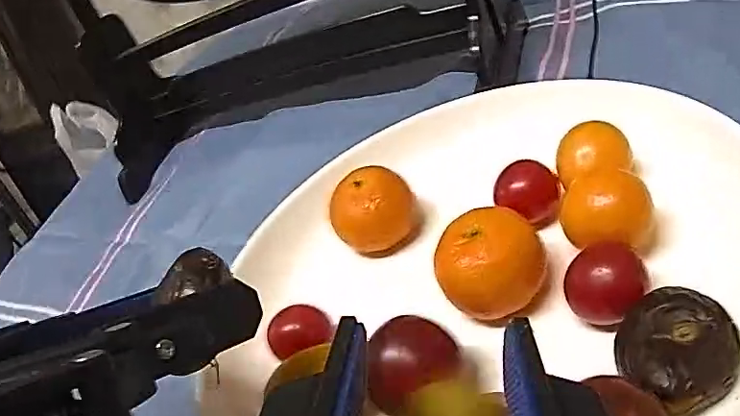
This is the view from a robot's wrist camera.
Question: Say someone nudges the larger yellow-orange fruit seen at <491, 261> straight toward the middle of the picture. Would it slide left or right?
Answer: left

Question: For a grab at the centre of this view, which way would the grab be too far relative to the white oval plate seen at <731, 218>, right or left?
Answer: left

